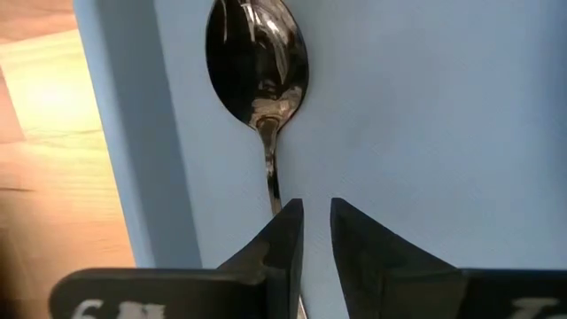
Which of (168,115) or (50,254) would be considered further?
(50,254)

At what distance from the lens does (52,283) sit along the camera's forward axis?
0.18m

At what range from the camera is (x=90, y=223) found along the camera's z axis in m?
0.16

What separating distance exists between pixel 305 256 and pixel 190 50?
115mm

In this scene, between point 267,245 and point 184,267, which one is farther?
point 184,267

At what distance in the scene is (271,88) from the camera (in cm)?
12.6

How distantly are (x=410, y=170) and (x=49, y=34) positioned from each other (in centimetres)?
18.6

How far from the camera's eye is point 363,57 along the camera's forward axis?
0.405ft

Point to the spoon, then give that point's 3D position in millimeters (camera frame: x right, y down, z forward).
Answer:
(257, 62), at (-12, -43, 122)

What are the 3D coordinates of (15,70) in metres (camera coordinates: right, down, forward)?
(-0.139, -0.047, 0.146)

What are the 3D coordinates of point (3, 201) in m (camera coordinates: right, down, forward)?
(-0.165, 0.023, 0.167)

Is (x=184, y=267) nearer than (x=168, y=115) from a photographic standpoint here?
No

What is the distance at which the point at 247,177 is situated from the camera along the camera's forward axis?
0.14 m

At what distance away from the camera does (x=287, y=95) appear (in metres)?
0.13

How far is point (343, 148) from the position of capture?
134 millimetres

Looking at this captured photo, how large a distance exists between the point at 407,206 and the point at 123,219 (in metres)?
0.14

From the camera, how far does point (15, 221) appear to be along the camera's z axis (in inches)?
6.66
